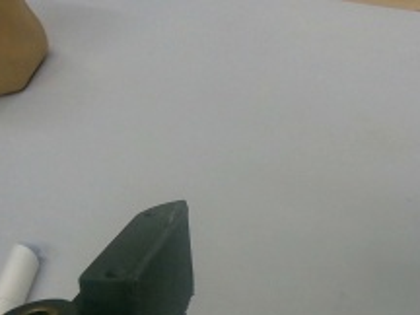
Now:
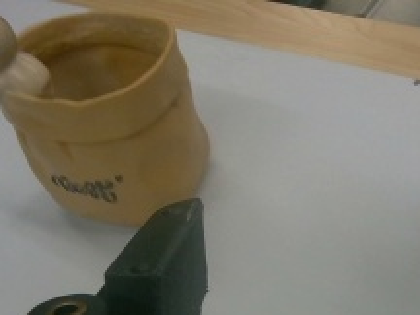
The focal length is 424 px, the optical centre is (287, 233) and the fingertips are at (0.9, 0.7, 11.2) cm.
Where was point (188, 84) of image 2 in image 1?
out of view
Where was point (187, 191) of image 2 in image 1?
[26, 66]
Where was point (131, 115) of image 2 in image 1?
out of view
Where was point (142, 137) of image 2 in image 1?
out of view
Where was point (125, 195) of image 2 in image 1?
out of view
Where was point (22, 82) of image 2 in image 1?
out of view
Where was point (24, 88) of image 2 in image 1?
out of view
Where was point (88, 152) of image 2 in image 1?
out of view
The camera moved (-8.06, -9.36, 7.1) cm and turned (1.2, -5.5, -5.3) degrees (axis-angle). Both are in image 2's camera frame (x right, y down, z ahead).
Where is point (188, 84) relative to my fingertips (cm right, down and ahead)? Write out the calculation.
Same point in image 1: out of view, so can't triangulate
Estimated depth ≈ 19.1 cm
Right of the camera = (x − centre x) × depth ÷ focal length = (188 − 287) × 19.1 ÷ 424 = -4.5 cm
Down from the camera = (y − centre y) × depth ÷ focal length = (84 − 233) × 19.1 ÷ 424 = -6.7 cm
From the fingertips = (right, down, depth) − fingertips = (-4.5, -6.7, 19.1) − (0.9, 0.7, 11.2) = (-5.4, -7.4, 7.9) cm
Between the fingers? no
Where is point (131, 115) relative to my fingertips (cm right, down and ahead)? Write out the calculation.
Same point in image 1: out of view, so can't triangulate
Estimated depth ≈ 16.4 cm
Right of the camera = (x − centre x) × depth ÷ focal length = (131 − 287) × 16.4 ÷ 424 = -6.0 cm
Down from the camera = (y − centre y) × depth ÷ focal length = (115 − 233) × 16.4 ÷ 424 = -4.6 cm
From the fingertips = (right, down, depth) − fingertips = (-6.0, -4.6, 16.4) − (0.9, 0.7, 11.2) = (-6.9, -5.3, 5.2) cm
Between the fingers? no
